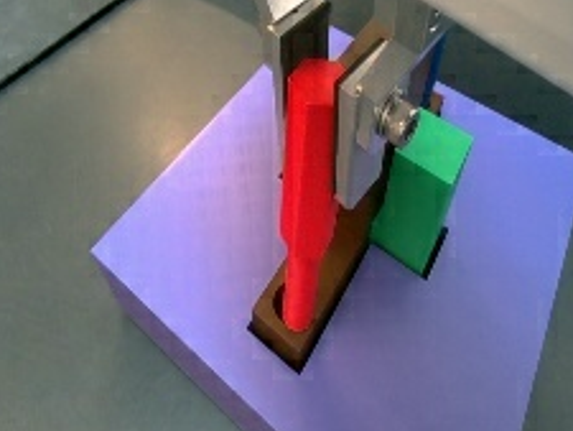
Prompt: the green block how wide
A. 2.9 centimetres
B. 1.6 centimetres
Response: A

